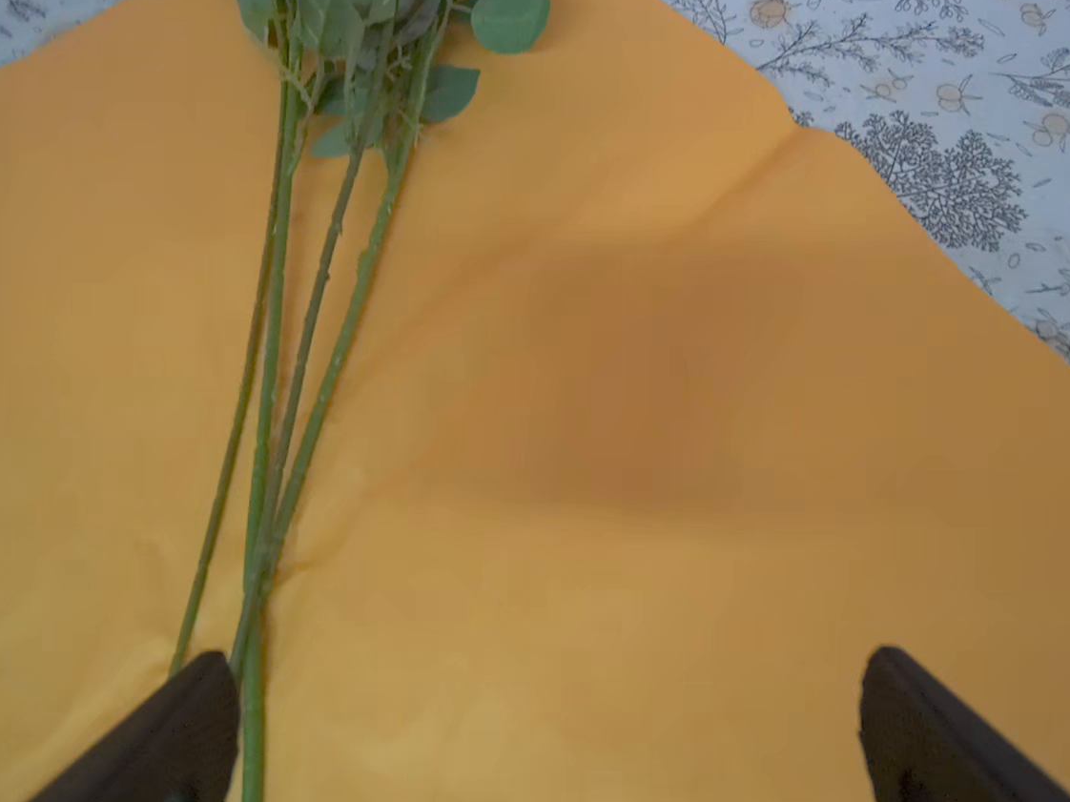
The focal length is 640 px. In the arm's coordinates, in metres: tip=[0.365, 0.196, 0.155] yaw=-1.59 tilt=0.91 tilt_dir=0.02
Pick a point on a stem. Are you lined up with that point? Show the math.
Stem: pixel (227, 471)
Where the gripper would land if lowered vertically: (562, 663)
Error right in the picture ≈ -0.127 m
Error up in the picture ≈ 0.062 m
Picture right, in the arm's axes = (cos(yaw), sin(yaw)) = (cos(-1.59), sin(-1.59)) = (-0.019, -1.000)
Picture up, in the arm's axes = (-sin(yaw), cos(yaw)) = (1.000, -0.019)
Move = error right × picture right + error up × picture up = -0.127 × (-0.019, -1.000) + 0.062 × (1.000, -0.019) = (0.064, 0.126) m
Target = tip + move = (0.365, 0.196) + (0.064, 0.126) = (0.429, 0.322) m
Distance to move = √(0.064² + 0.126²) = 0.141 m
Lined up (within 0.02 m)? 0.141 ≥ 0.02, so no
